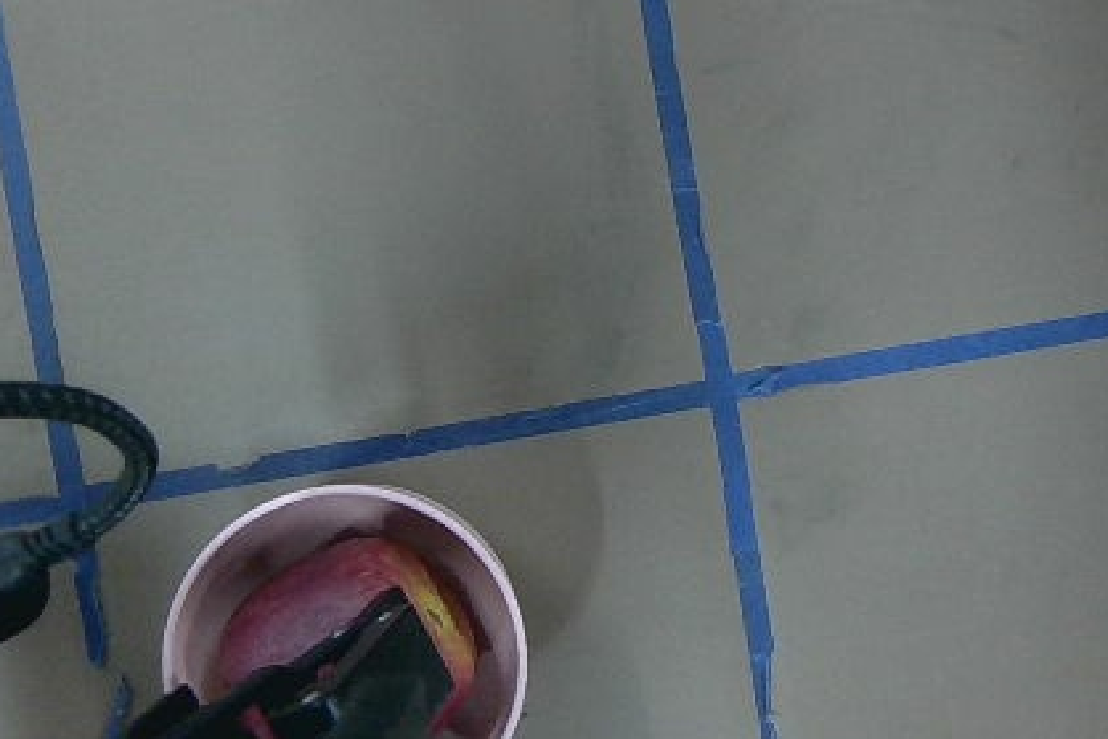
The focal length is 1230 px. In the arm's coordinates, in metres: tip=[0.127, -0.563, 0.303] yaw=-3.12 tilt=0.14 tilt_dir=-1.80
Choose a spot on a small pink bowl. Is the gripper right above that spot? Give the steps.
Small pink bowl: at (287, 525)
Spot straight below the gripper: (716, 438)
Error right in the image ≈ -0.149 m
Error up in the image ≈ -0.022 m
Image right, in the arm's axes = (cos(yaw), sin(yaw)) = (cos(-3.12), sin(-3.12)) = (-1.000, -0.022)
Image up, in the arm's axes = (-sin(yaw), cos(yaw)) = (0.022, -1.000)
Move = error right × image right + error up × image up = -0.149 × (-1.000, -0.022) + (-0.022) × (0.022, -1.000) = (0.149, 0.025) m
Goal = tip + move = (0.127, -0.563) + (0.149, 0.025) = (0.276, -0.538) m
Distance to move = √(0.149² + 0.025²) = 0.151 m
Lined up (within 0.02 m)? 0.151 ≥ 0.02, so no
